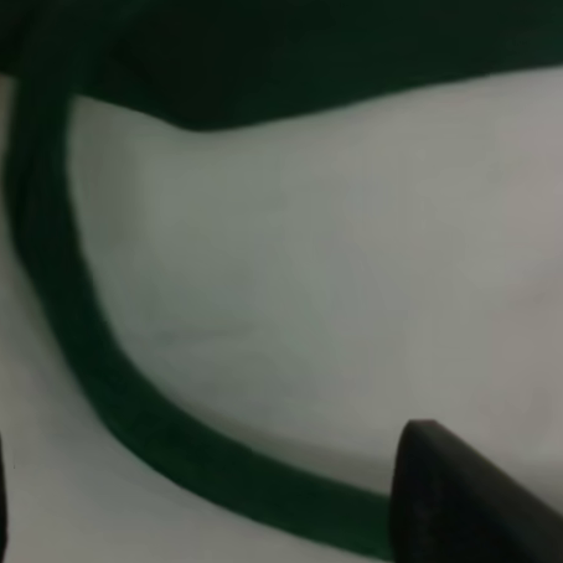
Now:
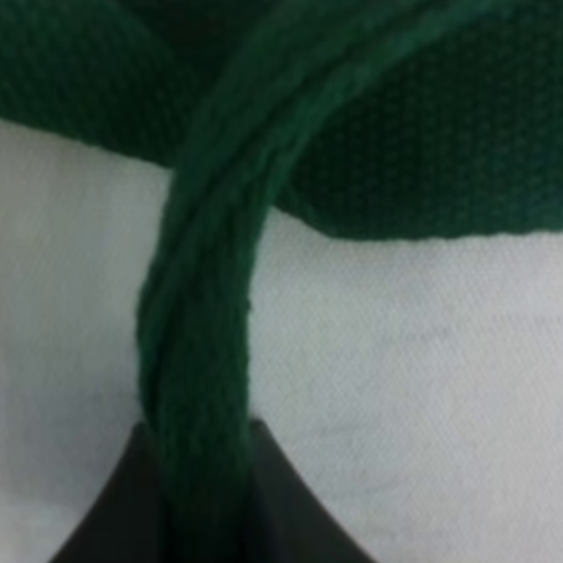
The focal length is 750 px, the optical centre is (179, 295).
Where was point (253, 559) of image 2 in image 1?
on the gripper
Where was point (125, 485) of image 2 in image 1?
on the gripper
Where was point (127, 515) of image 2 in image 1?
on the gripper
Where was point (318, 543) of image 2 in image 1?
on the gripper
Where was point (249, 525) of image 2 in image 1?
on the gripper
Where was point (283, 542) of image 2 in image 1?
on the gripper
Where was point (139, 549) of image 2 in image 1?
on the gripper
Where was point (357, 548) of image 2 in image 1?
on the gripper
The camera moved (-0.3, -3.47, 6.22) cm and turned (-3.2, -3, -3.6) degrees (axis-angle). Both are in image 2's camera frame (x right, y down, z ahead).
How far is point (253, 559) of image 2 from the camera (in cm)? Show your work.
Match in image 1: it moves with the camera, so can't triangulate
Depth: about 9.2 cm
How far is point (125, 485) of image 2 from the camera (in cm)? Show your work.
Match in image 1: it moves with the camera, so can't triangulate
Depth: about 9.9 cm
